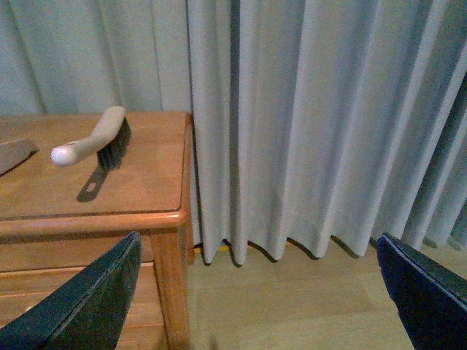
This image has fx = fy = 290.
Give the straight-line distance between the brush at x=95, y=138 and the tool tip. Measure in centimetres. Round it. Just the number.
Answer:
35
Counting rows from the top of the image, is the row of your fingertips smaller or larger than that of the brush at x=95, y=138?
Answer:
larger
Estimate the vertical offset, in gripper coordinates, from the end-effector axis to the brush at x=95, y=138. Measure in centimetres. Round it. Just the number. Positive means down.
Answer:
8
